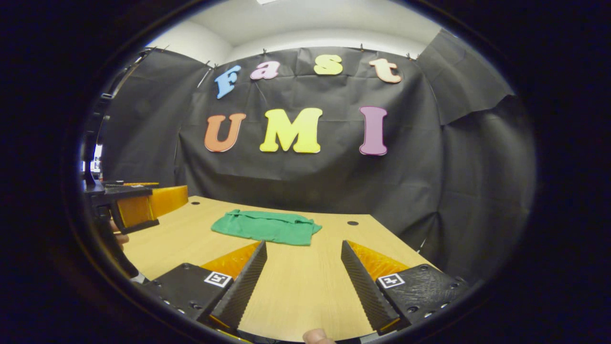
### Compute the depth of the spot at column 299, row 122 in camera coordinates. Use mm. A rough figure will do.
821 mm.

### Find the depth of the spot at column 348, row 221. Use mm. A rough figure will do.
655 mm.

### the spot at column 176, row 184 further from lens than the spot at column 282, row 281
Yes or no?
Yes.

### What's the distance from my viewpoint to the spot at column 197, row 145? Use mm. A rough figure will do.
846 mm.

### Camera-to-spot at column 300, row 151 range? Use mm. A rough figure will do.
815 mm.

### Is the spot at column 326, row 227 more than 500 mm from where the picture was taken? Yes or no?
Yes.

### What's the 3D distance the spot at column 300, row 151 to the spot at column 197, row 145? Use mm. A rough figure will do.
738 mm.

### Estimate the distance that separates the spot at column 176, row 184 and the spot at column 299, row 122. Use mm. A rough figure will do.
1020 mm.

